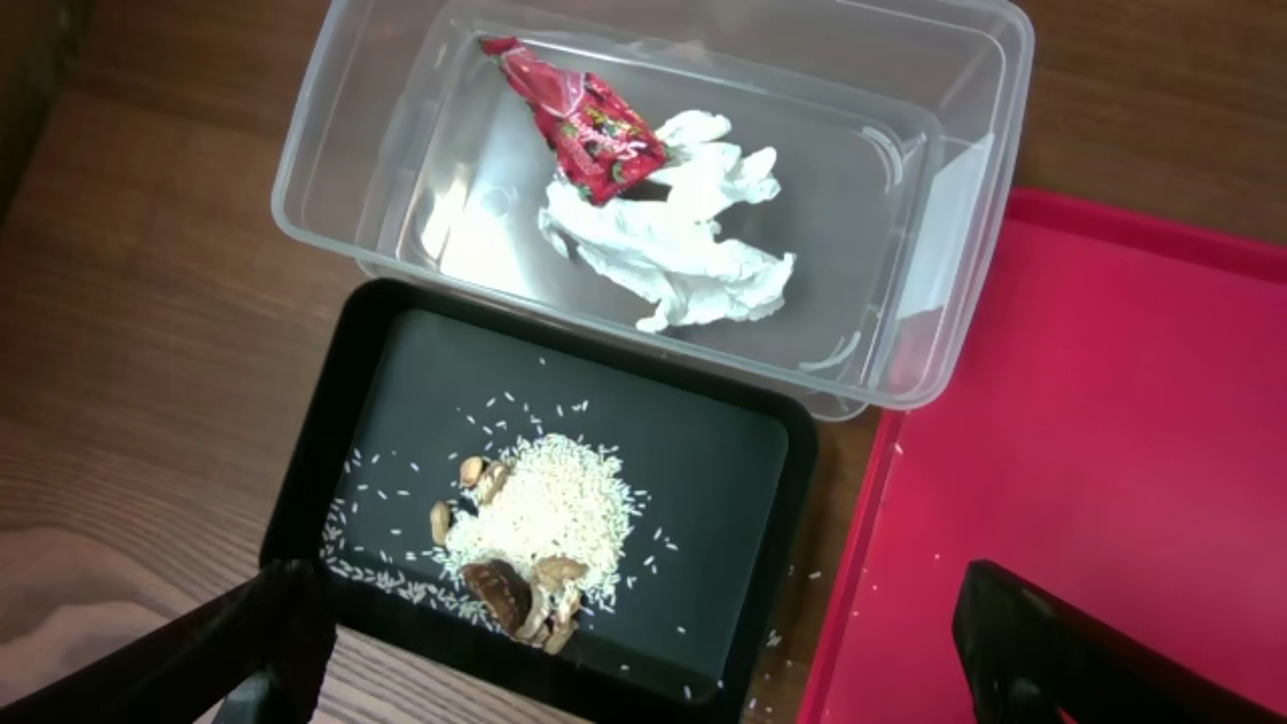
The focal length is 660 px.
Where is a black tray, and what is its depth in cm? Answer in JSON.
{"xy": [692, 453], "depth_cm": 37.2}
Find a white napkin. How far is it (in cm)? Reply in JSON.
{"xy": [684, 230], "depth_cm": 34.4}
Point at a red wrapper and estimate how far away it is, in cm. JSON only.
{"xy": [586, 117], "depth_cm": 37.5}
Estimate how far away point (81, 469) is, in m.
0.411
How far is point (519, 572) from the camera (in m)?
0.369
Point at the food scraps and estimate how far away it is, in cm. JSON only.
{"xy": [537, 511], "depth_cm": 37.3}
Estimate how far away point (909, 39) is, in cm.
30.7
